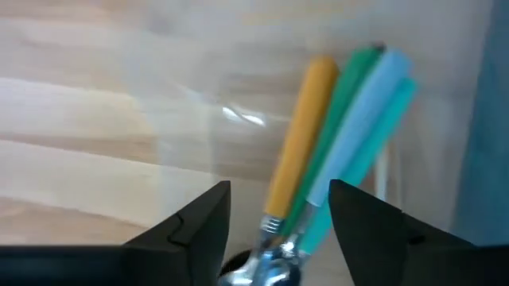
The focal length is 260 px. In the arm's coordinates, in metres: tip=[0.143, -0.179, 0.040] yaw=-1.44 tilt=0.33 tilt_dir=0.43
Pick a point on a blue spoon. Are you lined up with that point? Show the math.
Blue spoon: pixel (370, 119)
Going straight down, the gripper lands at: (281, 177)
Offset right in the picture: about 0.044 m
Offset up in the picture: about 0.031 m
Picture right, in the arm's axes = (cos(yaw), sin(yaw)) = (cos(-1.44), sin(-1.44)) = (0.130, -0.991)
Picture up, in the arm's axes = (-sin(yaw), cos(yaw)) = (0.991, 0.130)
Move = offset right * picture right + offset up * picture up = 0.044 * (0.130, -0.991) + 0.031 * (0.991, 0.130) = (0.036, -0.040) m
Target = tip + move = (0.143, -0.179) + (0.036, -0.040) = (0.179, -0.219) m
Length of the move = sqrt(0.036^2 + (-0.040)^2) = 0.054 m
Lined up (within 0.02 m)? 0.054 >= 0.02, so no
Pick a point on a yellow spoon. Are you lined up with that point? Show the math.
Yellow spoon: pixel (298, 151)
Going straight down, the gripper lands at: (281, 177)
Offset right in the picture: about 0.009 m
Offset up in the picture: about 0.014 m
Picture right, in the arm's axes = (cos(yaw), sin(yaw)) = (cos(-1.44), sin(-1.44)) = (0.130, -0.991)
Picture up, in the arm's axes = (-sin(yaw), cos(yaw)) = (0.991, 0.130)
Move = offset right * picture right + offset up * picture up = 0.009 * (0.130, -0.991) + 0.014 * (0.991, 0.130) = (0.015, -0.007) m
Target = tip + move = (0.143, -0.179) + (0.015, -0.007) = (0.158, -0.186) m
Length of the move = sqrt(0.015^2 + (-0.007)^2) = 0.017 m
Lined up (within 0.02 m)? 0.017 < 0.02, so yes
